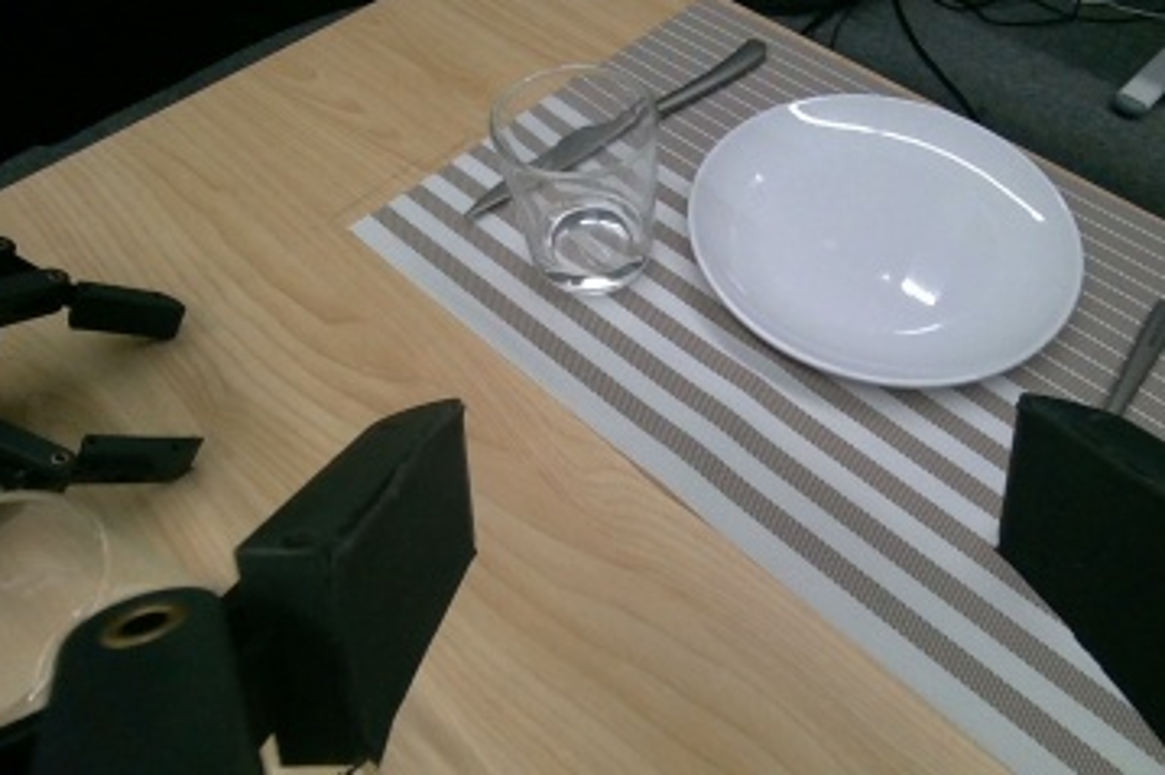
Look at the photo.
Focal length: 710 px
Q: To get rid of the part of the striped placemat located at (842, 475) with a single half-width crop, which side should I cut away, right or left?
A: Right
Q: To move the white plate located at (887, 235) away from the middle of the image, do I slide it right or left?
A: Right
